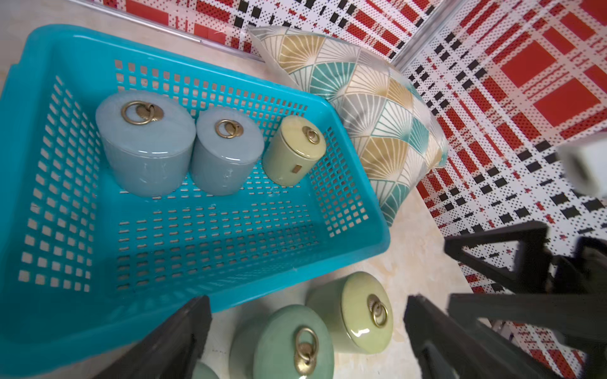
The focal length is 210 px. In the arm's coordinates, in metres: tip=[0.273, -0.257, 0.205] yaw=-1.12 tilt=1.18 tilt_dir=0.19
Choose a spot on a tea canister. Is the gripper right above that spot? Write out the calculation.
Tea canister: at (146, 127)
Spot straight below the gripper: (212, 335)
Gap right in the image ~ -0.116 m
Gap up in the image ~ 0.145 m
Image right, in the arm's axes = (cos(yaw), sin(yaw)) = (cos(-1.12), sin(-1.12)) = (0.436, -0.900)
Image up, in the arm's axes = (-sin(yaw), cos(yaw)) = (0.900, 0.436)
Move = gap right * image right + gap up * image up = -0.116 * (0.436, -0.900) + 0.145 * (0.900, 0.436) = (0.080, 0.168) m
Target = tip + move = (0.273, -0.257) + (0.080, 0.168) = (0.353, -0.089) m
Length of the move = sqrt(0.080**2 + 0.168**2) = 0.186 m
Lined up (within 0.02 m)? 0.186 >= 0.02, so no
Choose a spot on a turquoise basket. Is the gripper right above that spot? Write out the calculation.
Turquoise basket: at (108, 257)
Spot straight below the gripper: (212, 335)
Gap right in the image ~ -0.117 m
Gap up in the image ~ 0.059 m
Image right, in the arm's axes = (cos(yaw), sin(yaw)) = (cos(-1.12), sin(-1.12)) = (0.436, -0.900)
Image up, in the arm's axes = (-sin(yaw), cos(yaw)) = (0.900, 0.436)
Move = gap right * image right + gap up * image up = -0.117 * (0.436, -0.900) + 0.059 * (0.900, 0.436) = (0.002, 0.131) m
Target = tip + move = (0.273, -0.257) + (0.002, 0.131) = (0.275, -0.126) m
Length of the move = sqrt(0.002**2 + 0.131**2) = 0.131 m
Lined up (within 0.02 m)? 0.131 >= 0.02, so no
